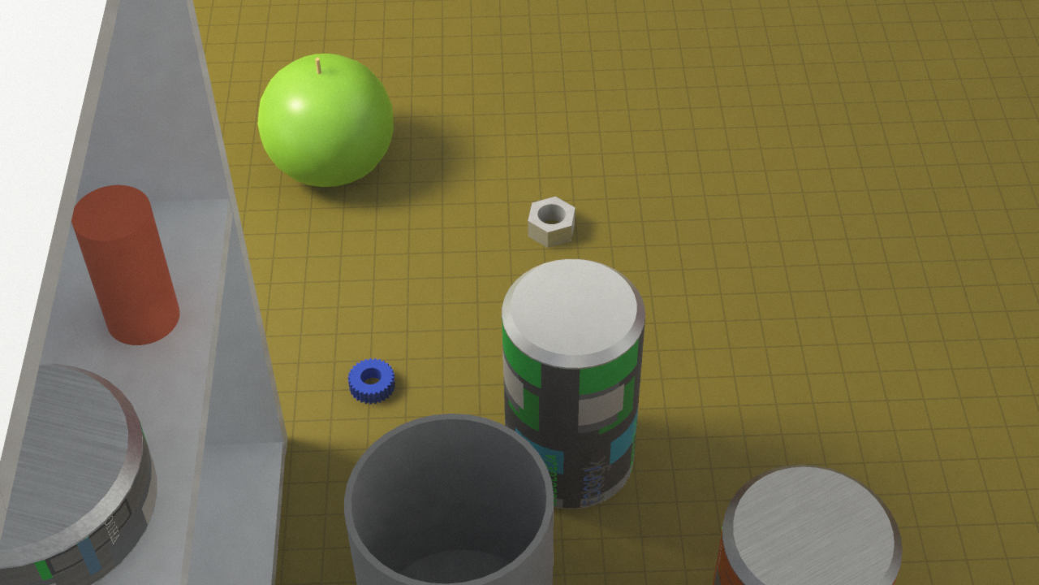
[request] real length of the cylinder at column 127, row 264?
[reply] I'd say 6.5 cm.
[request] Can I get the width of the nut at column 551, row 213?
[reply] I'd put it at 2.7 cm.
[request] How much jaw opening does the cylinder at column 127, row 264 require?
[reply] 2.8 cm or so.
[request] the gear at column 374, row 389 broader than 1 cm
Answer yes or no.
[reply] Yes.
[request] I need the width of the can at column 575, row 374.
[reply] I'd estimate 6.4 cm.
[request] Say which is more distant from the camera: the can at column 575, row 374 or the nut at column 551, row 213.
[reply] Farther: the nut
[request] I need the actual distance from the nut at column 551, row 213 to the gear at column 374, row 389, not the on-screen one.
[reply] My estimate is 16.4 cm.
